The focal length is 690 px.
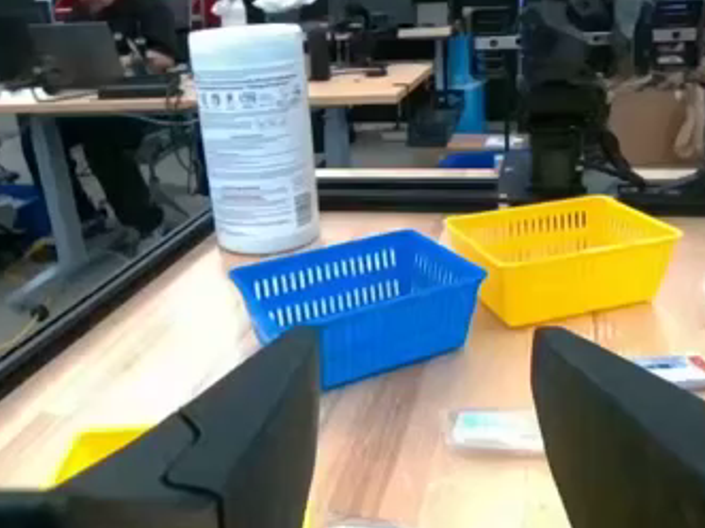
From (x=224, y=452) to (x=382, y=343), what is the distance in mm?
382

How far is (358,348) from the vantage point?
1.446ft

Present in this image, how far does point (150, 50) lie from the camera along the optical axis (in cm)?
262.5

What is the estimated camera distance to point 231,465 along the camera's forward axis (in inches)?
2.55

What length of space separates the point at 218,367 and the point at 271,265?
8.3 cm

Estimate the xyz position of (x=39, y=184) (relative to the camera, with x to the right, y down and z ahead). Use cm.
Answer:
(-133.6, -34.2, 295.8)

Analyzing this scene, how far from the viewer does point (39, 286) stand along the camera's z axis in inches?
111.02

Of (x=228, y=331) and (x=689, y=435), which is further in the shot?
(x=228, y=331)

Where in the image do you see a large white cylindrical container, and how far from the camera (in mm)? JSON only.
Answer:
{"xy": [258, 141], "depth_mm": 643}

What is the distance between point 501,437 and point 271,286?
0.690 feet

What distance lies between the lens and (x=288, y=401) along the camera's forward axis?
8.4cm

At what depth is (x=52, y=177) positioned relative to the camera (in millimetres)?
2794

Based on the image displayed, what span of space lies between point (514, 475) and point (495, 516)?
0.031m

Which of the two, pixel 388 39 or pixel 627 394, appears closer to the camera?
pixel 627 394

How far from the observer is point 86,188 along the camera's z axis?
3260mm

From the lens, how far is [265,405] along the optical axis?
0.078m

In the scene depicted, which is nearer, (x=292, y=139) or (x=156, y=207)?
(x=292, y=139)

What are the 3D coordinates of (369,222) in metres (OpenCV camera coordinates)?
(0.019, -0.046, 0.756)
